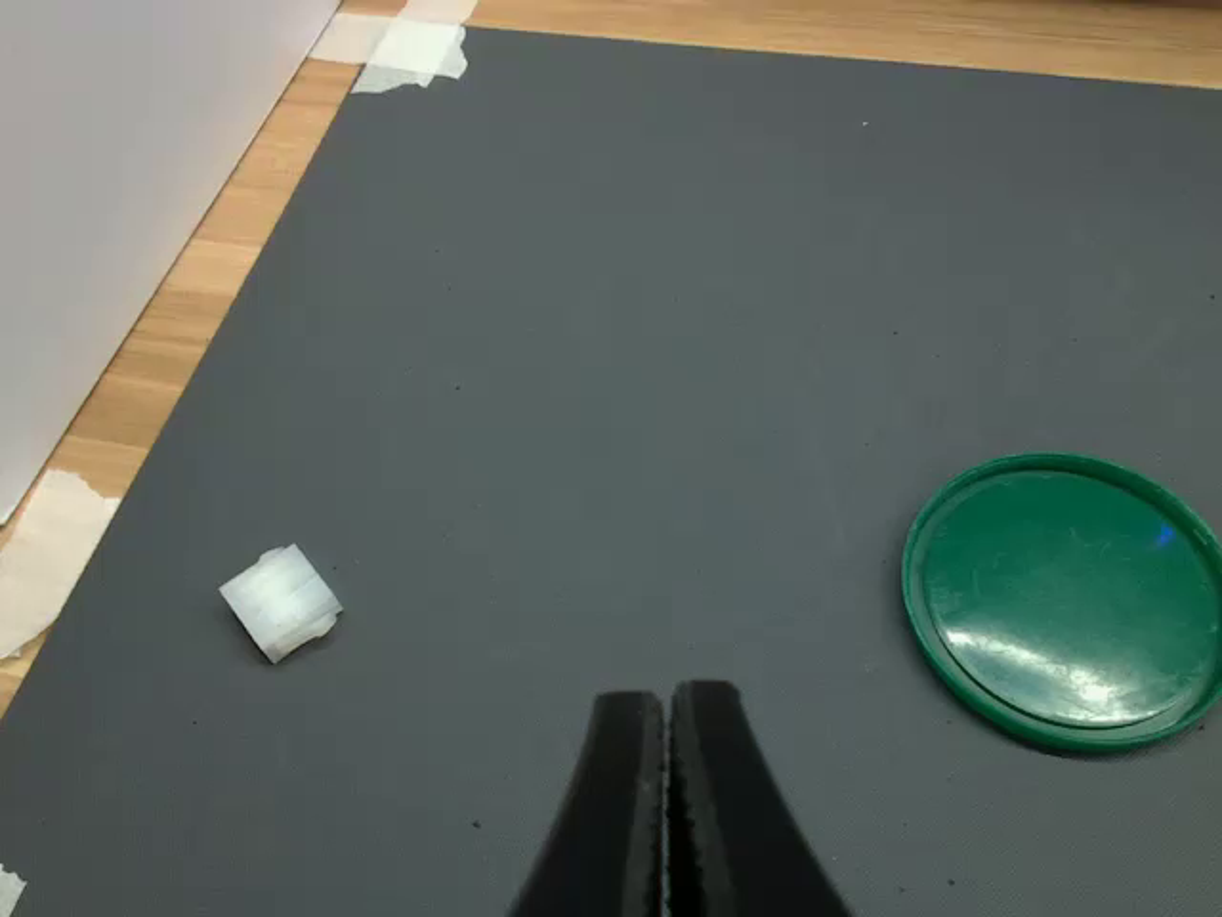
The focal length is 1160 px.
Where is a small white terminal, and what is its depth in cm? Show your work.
Position in the image: (283, 600)
Edge pixels: (244, 629), (319, 576)
Apparent size = √((319 − 244)² + (629 − 576)²) = 92 px
Real size ≈ 2.5 cm
Distance from the camera = focal length × real size / apparent size = 1160 × 2.5 / 92 = 31.5 cm
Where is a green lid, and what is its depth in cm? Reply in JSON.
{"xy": [1066, 597], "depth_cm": 31.5}
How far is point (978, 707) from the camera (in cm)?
29.9
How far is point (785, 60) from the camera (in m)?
0.458
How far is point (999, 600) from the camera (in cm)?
31.6
